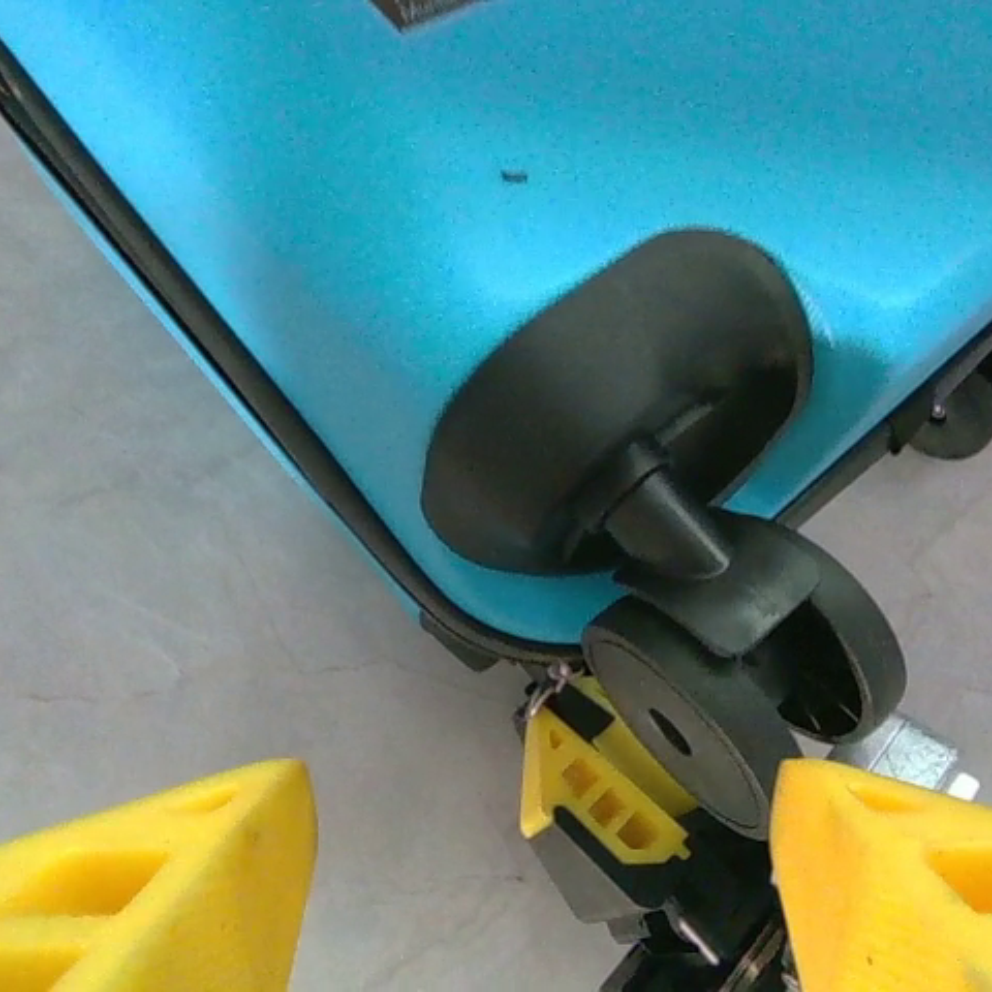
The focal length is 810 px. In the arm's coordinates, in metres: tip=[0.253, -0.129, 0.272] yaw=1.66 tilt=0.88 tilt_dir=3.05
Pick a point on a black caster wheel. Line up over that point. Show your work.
Black caster wheel: at (740, 693)
Going straight down, the gripper lands at: (411, 835)
Error right in the picture ≈ 0.048 m
Error up in the picture ≈ 0.022 m
Picture right, in the arm's axes = (cos(yaw), sin(yaw)) = (cos(1.66), sin(1.66)) = (-0.089, 0.996)
Picture up, in the arm's axes = (-sin(yaw), cos(yaw)) = (-0.996, -0.089)
Move = error right × picture right + error up × picture up = 0.048 × (-0.089, 0.996) + 0.022 × (-0.996, -0.089) = (-0.026, 0.046) m
Goal = tip + move = (0.253, -0.129) + (-0.026, 0.046) = (0.227, -0.083) m
Length of the move = √((-0.026)² + 0.046²) = 0.053 m
Lined up before moving (within 0.02 m)? 0.053 ≥ 0.02, so no
